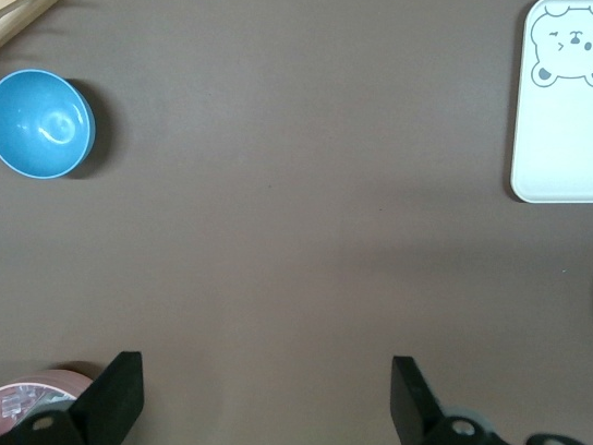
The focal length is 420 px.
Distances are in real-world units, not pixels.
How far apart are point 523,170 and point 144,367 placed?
2.034 feet

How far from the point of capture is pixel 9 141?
540mm

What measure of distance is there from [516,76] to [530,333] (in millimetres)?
368

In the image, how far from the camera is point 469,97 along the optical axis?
1.845 ft

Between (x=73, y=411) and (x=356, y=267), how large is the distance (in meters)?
0.515

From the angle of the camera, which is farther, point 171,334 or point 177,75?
point 171,334

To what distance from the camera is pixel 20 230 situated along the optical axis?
1.984 ft

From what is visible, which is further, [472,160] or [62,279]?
[62,279]

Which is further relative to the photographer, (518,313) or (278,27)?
(518,313)

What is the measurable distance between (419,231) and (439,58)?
23.4 centimetres

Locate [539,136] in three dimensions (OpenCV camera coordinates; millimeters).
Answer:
(329, -116, 568)

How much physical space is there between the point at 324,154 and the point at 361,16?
183 millimetres

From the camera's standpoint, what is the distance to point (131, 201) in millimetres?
595

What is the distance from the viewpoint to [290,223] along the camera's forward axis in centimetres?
59.8

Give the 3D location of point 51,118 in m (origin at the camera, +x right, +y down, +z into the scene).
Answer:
(-0.327, -0.139, 0.558)

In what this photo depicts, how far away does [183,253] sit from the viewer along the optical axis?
0.608 m

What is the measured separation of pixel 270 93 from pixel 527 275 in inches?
17.56

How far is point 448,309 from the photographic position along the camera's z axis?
0.619 m

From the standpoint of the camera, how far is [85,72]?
562 millimetres

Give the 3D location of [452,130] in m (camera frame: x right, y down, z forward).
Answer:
(0.212, -0.125, 0.571)

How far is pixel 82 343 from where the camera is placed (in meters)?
0.636
